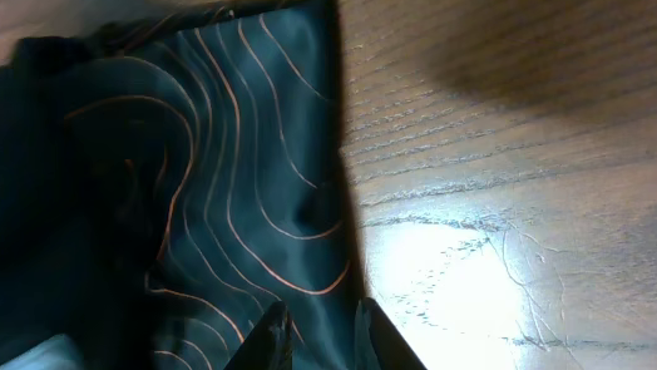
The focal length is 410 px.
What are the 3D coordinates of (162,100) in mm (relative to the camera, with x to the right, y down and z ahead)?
(-85, -43, 206)

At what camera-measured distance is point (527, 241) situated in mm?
159

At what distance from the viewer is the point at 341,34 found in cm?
17.0

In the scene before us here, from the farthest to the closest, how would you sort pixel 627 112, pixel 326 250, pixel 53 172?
pixel 53 172
pixel 326 250
pixel 627 112

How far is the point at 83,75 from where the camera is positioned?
0.22 meters

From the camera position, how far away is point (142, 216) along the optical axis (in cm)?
23.0

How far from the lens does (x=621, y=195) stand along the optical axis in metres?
0.14

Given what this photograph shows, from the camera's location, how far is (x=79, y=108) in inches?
8.76

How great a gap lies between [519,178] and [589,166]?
0.076ft

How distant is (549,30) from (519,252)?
8.3 centimetres

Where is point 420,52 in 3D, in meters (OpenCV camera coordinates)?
(0.036, -0.052, 0.159)

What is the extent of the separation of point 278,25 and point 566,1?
0.353 ft

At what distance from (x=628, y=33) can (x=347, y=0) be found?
0.325ft

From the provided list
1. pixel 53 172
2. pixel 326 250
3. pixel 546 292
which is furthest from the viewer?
pixel 53 172

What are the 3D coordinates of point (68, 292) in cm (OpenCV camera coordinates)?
(-13.6, 5.6, 20.9)

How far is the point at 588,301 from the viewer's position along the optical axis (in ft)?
0.51

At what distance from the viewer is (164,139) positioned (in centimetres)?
21.4

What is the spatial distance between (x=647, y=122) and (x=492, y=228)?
0.06 m

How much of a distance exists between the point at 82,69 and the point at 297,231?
0.15m

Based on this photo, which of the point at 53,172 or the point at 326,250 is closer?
the point at 326,250

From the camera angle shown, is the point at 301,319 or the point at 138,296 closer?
the point at 301,319

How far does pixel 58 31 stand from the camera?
241mm
